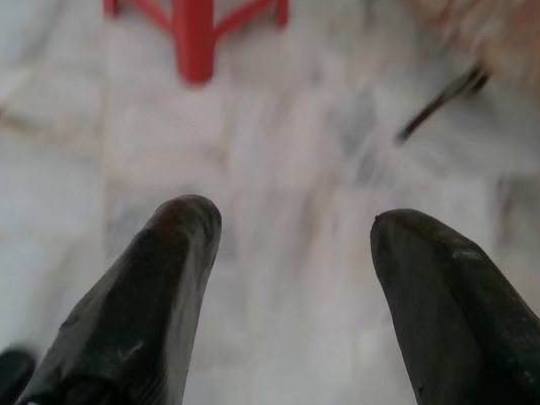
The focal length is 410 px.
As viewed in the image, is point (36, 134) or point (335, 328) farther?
point (36, 134)

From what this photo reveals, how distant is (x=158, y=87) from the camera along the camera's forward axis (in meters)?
0.88

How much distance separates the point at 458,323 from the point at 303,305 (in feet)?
2.27

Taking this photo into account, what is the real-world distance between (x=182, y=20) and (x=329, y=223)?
0.48 m

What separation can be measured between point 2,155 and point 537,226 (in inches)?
43.82

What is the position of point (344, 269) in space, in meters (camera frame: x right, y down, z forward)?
(0.142, 0.128, 0.778)

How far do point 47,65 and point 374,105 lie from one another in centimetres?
73.5

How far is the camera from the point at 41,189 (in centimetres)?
76.9

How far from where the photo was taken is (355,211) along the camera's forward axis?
826 millimetres

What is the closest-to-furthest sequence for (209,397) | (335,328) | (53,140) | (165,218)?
(165,218), (209,397), (335,328), (53,140)

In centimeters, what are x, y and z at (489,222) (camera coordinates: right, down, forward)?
(46.0, 4.1, 84.7)

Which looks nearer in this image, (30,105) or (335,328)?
(335,328)

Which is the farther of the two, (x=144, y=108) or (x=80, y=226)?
(x=144, y=108)

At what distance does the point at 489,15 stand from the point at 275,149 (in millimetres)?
446

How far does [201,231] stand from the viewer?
0.09 metres

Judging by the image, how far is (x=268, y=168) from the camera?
0.84 metres

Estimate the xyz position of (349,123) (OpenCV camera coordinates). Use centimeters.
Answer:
(17.8, -17.8, 90.5)

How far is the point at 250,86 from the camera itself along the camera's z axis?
91.1 cm

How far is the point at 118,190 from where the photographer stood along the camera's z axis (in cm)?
77.9

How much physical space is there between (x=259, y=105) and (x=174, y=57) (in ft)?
0.74

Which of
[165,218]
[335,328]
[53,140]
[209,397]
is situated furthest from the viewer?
[53,140]

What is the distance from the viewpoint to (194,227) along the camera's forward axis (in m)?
0.08

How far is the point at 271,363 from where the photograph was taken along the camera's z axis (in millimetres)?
681
